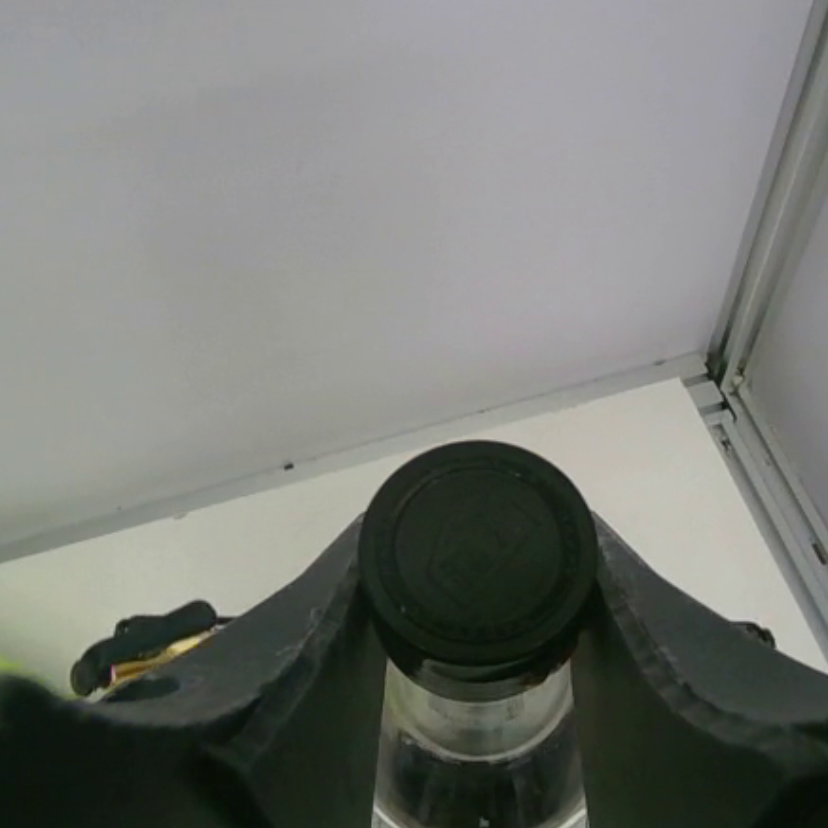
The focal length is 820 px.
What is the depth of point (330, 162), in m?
0.428
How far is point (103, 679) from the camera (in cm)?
21.5
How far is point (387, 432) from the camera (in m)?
0.645
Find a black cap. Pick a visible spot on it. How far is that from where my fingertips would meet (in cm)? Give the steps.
Where the fingertips would meet: pixel (479, 526), depth ~ 14.9 cm
Black cap: pixel (476, 548), depth ~ 10.1 cm
Forward = object depth - fingertip depth = 10.1 - 14.9 = -4.8 cm
Right of the fingertips ~ 0.0 cm
Down from the fingertips ~ -0.3 cm
Straight-line distance = sqrt(forward**2 + right**2 + down**2) = sqrt((-4.8)**2 + 0.0**2 + (-0.3)**2) = 4.8 cm
